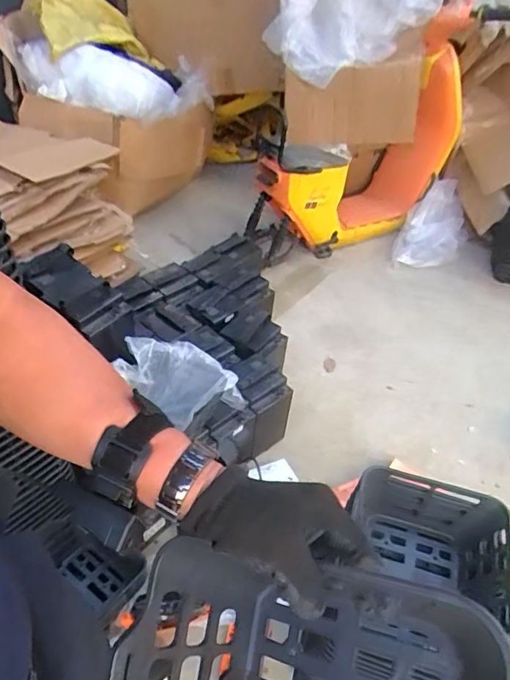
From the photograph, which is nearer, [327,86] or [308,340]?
[327,86]

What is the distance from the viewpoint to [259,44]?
1305mm

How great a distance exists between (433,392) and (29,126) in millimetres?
1436

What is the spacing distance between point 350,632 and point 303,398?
4.492 feet

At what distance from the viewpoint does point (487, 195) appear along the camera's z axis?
155.4cm

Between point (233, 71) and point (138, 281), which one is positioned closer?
point (233, 71)

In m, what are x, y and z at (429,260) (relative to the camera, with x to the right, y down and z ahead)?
(0.553, -0.223, 1.753)

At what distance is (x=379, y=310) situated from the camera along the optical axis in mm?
1810

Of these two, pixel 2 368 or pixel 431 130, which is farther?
pixel 431 130

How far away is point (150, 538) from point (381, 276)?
45.69 inches

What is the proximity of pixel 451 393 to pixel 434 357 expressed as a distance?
0.468 ft

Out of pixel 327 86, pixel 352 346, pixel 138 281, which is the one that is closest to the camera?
pixel 327 86

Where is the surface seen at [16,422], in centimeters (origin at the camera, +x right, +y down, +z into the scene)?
(-17.4, 6.2, 34.9)

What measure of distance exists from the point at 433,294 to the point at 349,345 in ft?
1.00

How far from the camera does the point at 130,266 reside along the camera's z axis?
1.85 m

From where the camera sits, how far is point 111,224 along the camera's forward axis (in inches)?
65.18

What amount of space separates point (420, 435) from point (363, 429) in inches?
6.92

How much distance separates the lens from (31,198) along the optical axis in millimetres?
1508

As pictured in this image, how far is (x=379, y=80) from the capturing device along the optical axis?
119.6 centimetres

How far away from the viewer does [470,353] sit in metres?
1.64

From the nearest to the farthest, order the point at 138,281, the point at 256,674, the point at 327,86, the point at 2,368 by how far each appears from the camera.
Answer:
the point at 2,368
the point at 256,674
the point at 327,86
the point at 138,281

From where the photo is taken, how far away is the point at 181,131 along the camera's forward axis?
5.106ft

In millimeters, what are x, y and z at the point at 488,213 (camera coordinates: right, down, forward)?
(657, -327, 1592)
